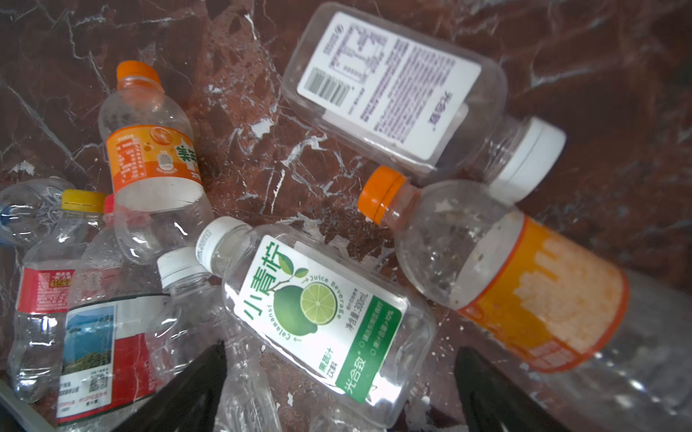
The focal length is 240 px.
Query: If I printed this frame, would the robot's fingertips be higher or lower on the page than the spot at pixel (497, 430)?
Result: The robot's fingertips are higher in the frame.
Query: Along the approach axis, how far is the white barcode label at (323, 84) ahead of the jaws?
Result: Around 10.8 centimeters to go.
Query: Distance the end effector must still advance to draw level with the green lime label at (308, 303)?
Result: Around 4.5 centimeters to go.
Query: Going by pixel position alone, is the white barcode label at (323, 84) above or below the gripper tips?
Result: In the picture, the white barcode label at (323, 84) is above the gripper tips.
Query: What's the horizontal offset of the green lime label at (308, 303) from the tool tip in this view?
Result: My estimate is 1.5 centimeters left.
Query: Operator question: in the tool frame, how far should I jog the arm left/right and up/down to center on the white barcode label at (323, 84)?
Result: The gripper should go 0.6 centimeters left and 8.8 centimeters up.
